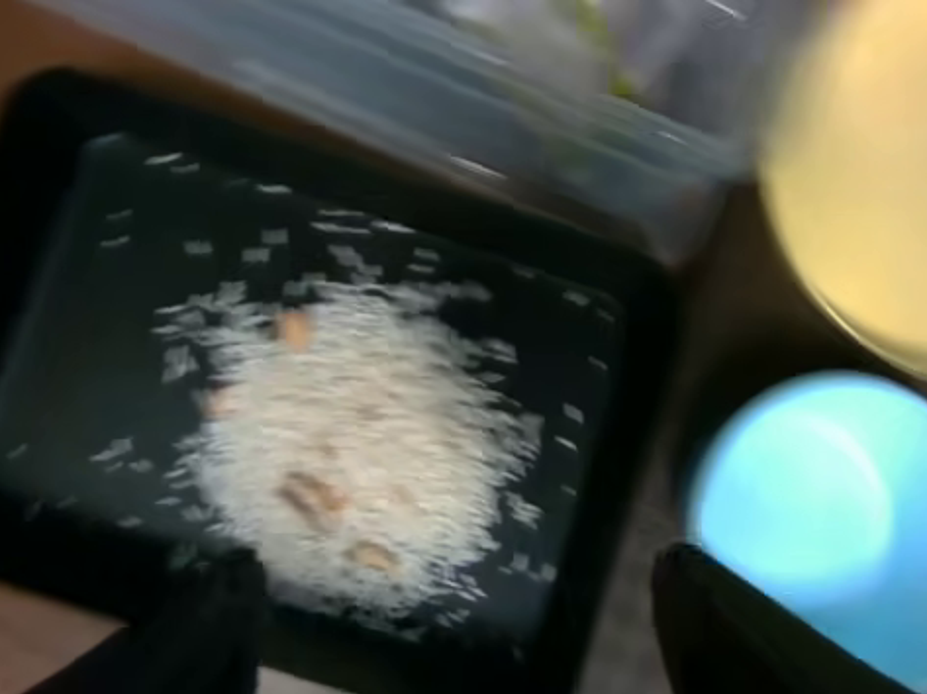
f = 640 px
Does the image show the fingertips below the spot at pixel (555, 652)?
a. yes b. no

b. no

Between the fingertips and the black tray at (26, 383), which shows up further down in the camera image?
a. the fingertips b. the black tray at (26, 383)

a. the fingertips

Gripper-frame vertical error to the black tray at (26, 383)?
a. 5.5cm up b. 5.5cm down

b. 5.5cm down

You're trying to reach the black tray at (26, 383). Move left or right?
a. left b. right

a. left

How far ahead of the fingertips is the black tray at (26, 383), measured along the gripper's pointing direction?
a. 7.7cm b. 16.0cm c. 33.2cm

b. 16.0cm

